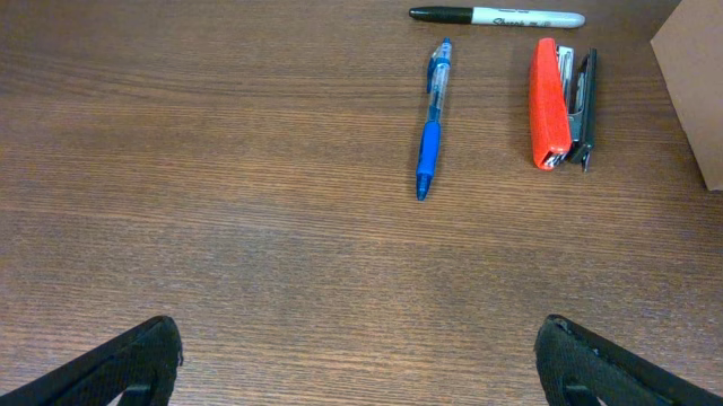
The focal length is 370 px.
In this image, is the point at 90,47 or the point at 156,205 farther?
the point at 90,47

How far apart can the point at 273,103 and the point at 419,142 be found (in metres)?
0.11

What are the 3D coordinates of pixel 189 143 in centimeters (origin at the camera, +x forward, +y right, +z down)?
(25.9, -12.3, -4.3)

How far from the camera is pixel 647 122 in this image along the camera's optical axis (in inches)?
9.66

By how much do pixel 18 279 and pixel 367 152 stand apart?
8.93 inches

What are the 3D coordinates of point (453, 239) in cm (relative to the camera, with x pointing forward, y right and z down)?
(21.5, 5.3, 2.1)

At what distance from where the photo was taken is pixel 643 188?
0.731 ft

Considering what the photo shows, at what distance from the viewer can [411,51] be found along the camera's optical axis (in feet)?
0.95

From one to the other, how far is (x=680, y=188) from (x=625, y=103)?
0.230ft

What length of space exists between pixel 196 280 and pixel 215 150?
3.63 inches

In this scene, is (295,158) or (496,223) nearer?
(496,223)

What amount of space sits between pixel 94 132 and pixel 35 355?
0.509 ft

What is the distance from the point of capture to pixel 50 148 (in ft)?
0.87

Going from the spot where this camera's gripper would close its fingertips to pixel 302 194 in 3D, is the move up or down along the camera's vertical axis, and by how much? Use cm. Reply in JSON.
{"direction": "up", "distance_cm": 4.0}

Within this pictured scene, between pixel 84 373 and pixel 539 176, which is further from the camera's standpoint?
pixel 539 176

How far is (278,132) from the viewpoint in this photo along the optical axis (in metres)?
0.26

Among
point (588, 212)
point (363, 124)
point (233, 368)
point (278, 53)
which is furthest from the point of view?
point (278, 53)

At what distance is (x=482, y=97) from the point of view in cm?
26.3

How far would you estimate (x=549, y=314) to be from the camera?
0.633ft

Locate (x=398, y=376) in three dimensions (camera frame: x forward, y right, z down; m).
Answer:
(0.183, 0.018, 0.087)

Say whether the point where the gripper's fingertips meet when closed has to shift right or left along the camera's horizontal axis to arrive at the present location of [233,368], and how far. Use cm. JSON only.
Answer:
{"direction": "left", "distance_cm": 6.6}

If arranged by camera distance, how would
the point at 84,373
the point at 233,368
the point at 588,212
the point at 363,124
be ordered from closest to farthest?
the point at 84,373 < the point at 233,368 < the point at 588,212 < the point at 363,124

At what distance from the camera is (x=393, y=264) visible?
0.21 meters

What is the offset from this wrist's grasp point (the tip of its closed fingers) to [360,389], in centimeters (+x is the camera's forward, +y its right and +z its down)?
(8.6, 0.0, 5.9)

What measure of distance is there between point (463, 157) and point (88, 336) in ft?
0.80

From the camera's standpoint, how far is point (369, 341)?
0.19 m

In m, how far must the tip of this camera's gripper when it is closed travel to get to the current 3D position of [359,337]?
0.10
